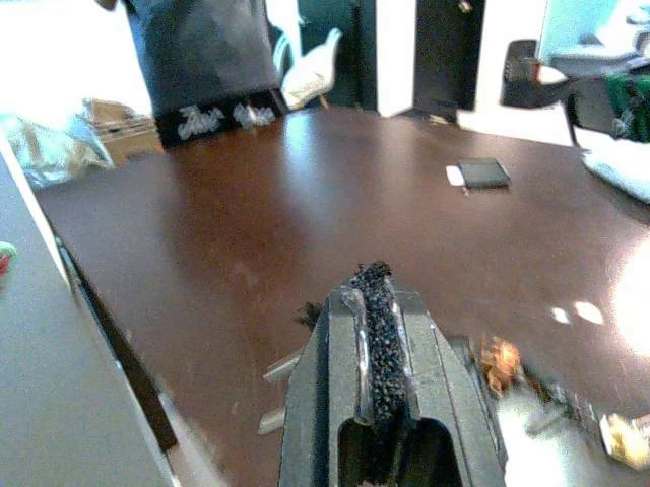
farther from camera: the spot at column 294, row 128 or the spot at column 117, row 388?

the spot at column 294, row 128

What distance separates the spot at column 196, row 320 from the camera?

around 36 centimeters

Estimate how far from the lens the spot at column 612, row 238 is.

around 41 centimeters

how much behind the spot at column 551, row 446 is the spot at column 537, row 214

around 24 centimeters

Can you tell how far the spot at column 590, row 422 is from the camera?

around 24 centimeters

